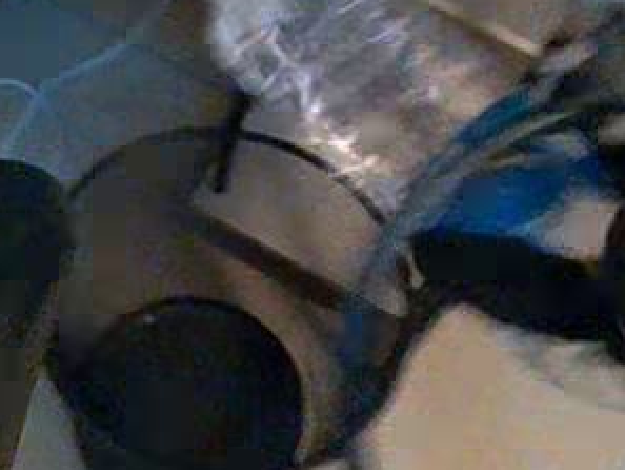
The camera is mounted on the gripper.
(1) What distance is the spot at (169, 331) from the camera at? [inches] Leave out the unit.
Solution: 30.8
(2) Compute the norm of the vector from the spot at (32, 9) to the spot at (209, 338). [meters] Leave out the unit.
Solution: 0.405
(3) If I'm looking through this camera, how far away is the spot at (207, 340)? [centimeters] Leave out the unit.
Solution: 78.7
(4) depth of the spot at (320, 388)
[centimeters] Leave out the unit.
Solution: 78.8
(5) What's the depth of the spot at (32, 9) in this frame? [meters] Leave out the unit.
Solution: 0.887
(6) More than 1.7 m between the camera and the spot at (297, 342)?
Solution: nope
